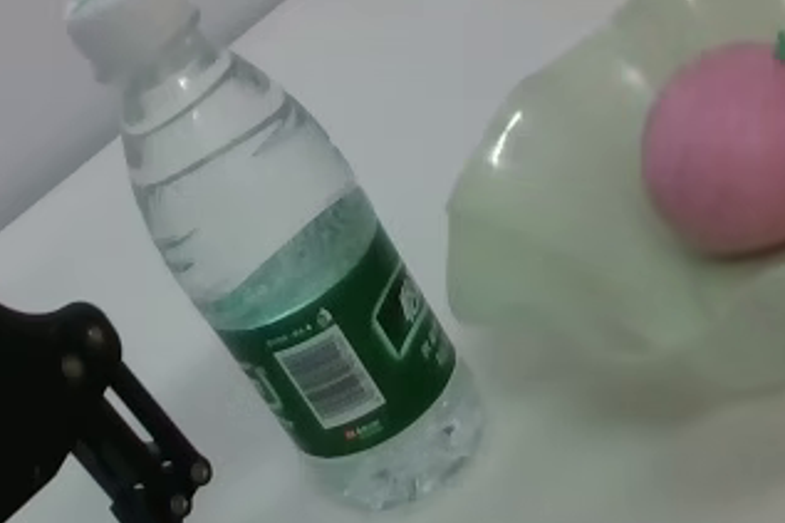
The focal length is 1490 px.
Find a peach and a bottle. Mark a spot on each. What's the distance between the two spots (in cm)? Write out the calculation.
Peach: pixel (756, 140), depth ≈ 43.6 cm
Bottle: pixel (293, 308), depth ≈ 42.3 cm
Offset in the image plane ≈ 14.2 cm
Depth offset = 43.6 - 42.3 = 1.3 cm
Total distance = sqrt(offset in the image plane^2 + depth offset^2) = sqrt(14.2^2 + 1.3^2) = 14.3 cm
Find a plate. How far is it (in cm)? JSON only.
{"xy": [602, 283], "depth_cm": 48.1}
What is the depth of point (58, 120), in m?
0.862
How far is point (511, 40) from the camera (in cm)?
68.5
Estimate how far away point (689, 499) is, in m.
0.409
